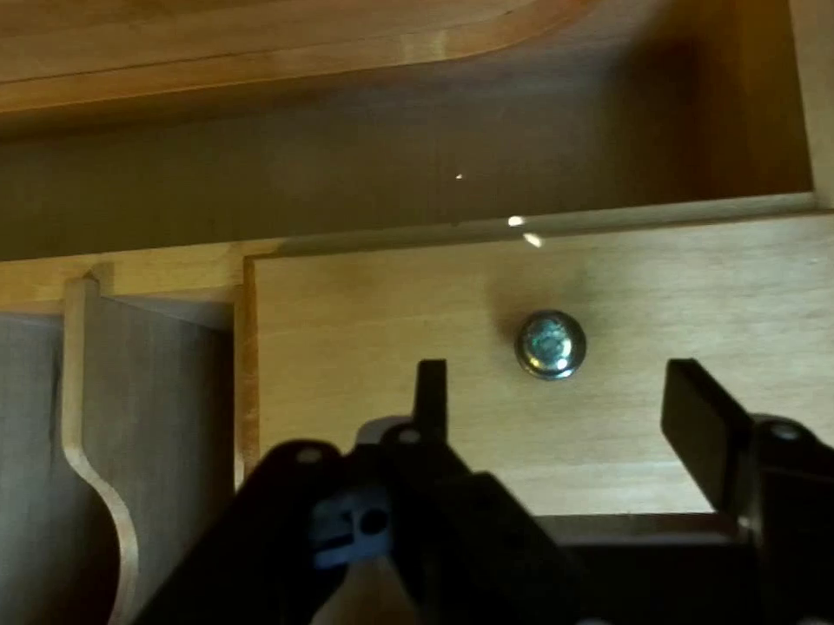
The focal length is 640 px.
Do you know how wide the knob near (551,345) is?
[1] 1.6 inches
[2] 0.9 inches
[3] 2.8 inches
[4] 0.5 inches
[2] 0.9 inches

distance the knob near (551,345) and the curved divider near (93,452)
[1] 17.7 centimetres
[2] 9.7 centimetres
[1] 17.7 centimetres

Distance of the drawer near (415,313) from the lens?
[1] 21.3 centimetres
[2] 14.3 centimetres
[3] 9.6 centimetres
[1] 21.3 centimetres

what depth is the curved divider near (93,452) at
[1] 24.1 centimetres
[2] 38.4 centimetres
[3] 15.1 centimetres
[1] 24.1 centimetres

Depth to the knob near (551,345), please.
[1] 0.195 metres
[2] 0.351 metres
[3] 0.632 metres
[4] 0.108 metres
[1] 0.195 metres

